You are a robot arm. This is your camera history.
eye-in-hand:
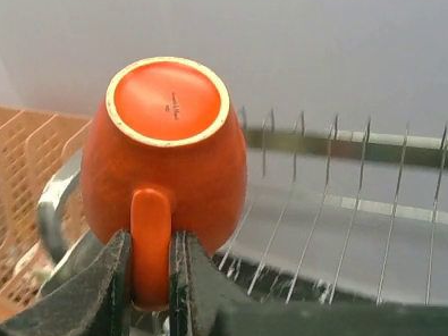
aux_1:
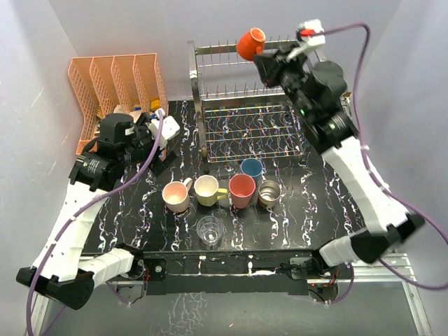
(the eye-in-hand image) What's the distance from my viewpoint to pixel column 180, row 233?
13.5 centimeters.

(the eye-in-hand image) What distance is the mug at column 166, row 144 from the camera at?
12.7 centimeters.

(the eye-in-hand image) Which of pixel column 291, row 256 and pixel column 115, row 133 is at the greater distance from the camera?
Pixel column 291, row 256.

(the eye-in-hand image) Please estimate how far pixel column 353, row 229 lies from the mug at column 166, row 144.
59.4 centimeters.

